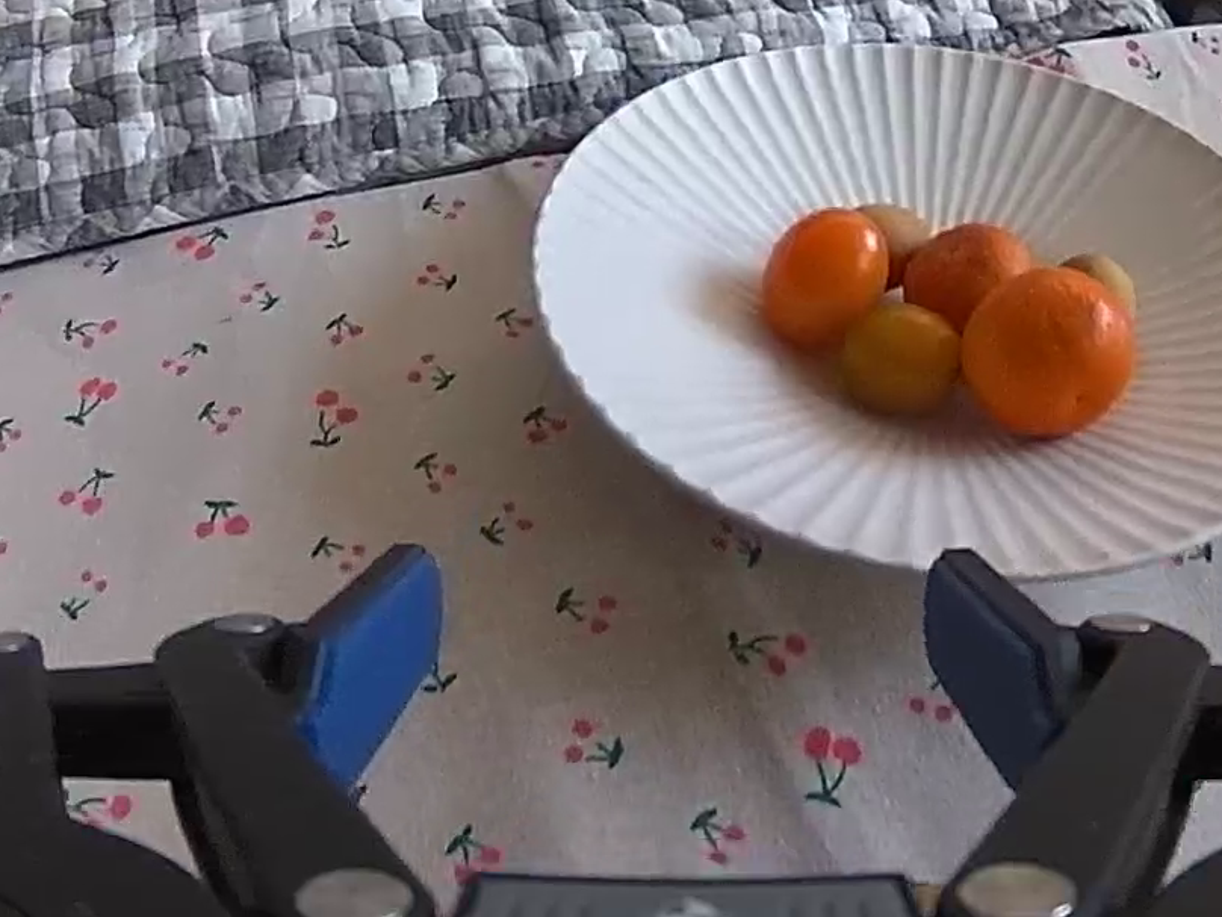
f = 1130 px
Can I get the width of the orange tomato at (829, 265)?
a: 7.2 cm
b: 2.1 cm
c: 3.9 cm
d: 13.3 cm
Answer: c
What is the distance between the grey checked quilt at (73, 12) and the white ribbed plate at (661, 218), measured point to point?
a: 44.2 cm
b: 22.9 cm
c: 11.9 cm
d: 85.4 cm
Answer: b
The white ribbed plate at (661, 218) — depth?
a: 16.9 cm
b: 106.7 cm
c: 31.2 cm
d: 57.7 cm
Answer: c
